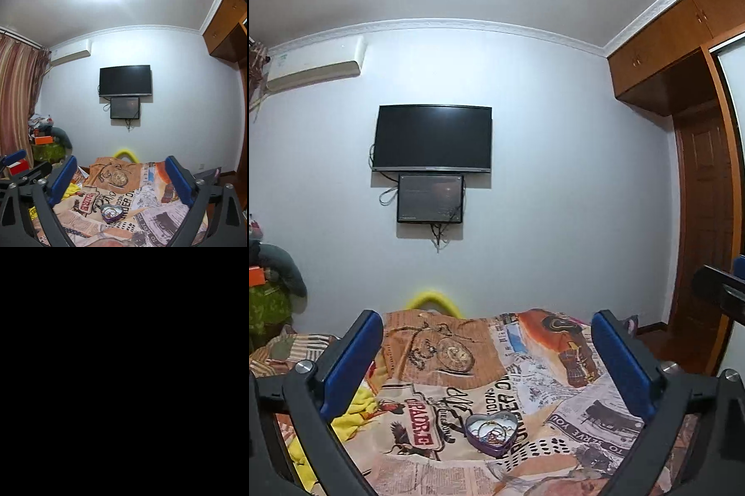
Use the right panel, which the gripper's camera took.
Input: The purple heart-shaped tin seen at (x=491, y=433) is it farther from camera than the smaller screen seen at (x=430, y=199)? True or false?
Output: false
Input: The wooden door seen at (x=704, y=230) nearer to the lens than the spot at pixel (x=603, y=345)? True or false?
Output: false
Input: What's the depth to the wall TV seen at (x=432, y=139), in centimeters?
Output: about 141.9 centimeters
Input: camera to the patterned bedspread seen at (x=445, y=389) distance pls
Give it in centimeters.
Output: about 62.0 centimeters
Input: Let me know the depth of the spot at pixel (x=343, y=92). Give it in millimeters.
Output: about 1309 millimeters
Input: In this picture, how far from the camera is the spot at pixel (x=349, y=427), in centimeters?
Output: about 38.1 centimeters
